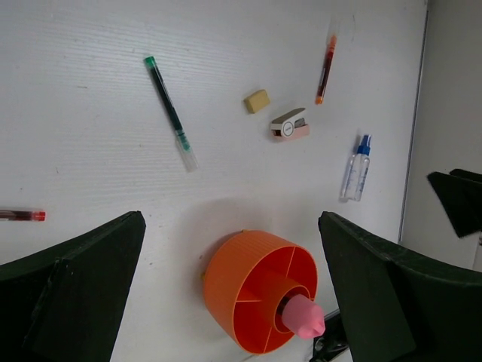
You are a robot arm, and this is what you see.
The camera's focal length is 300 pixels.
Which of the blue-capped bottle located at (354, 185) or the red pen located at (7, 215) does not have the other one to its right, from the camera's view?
the blue-capped bottle
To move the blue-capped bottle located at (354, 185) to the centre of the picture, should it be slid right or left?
left
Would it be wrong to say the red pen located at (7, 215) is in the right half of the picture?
yes
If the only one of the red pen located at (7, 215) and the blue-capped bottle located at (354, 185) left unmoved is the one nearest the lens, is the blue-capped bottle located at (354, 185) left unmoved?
no
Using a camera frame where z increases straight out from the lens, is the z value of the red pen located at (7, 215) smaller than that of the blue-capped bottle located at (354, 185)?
yes
